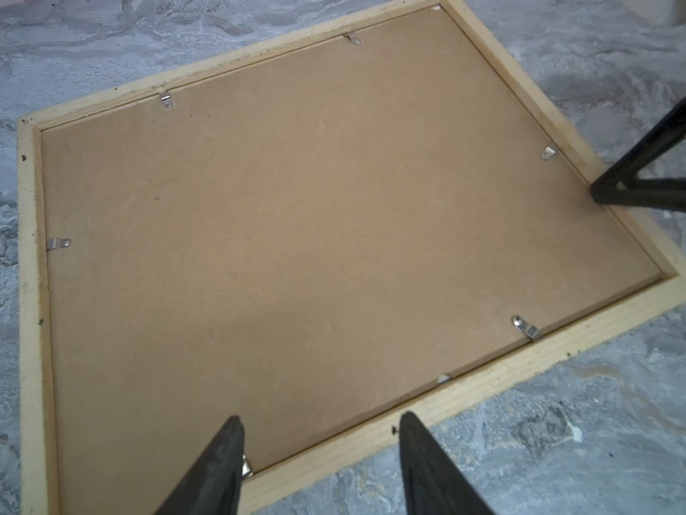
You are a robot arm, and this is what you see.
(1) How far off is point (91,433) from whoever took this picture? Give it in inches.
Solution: Approximately 6.7 inches.
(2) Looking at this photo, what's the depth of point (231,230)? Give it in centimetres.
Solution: Estimated at 22.0 centimetres.
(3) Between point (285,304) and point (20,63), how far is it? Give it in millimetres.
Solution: Looks like 393 millimetres.
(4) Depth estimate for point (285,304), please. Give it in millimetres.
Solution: 203 millimetres from the camera.
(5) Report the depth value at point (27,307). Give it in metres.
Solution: Around 0.190 metres.
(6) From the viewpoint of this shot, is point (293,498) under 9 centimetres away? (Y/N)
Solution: N
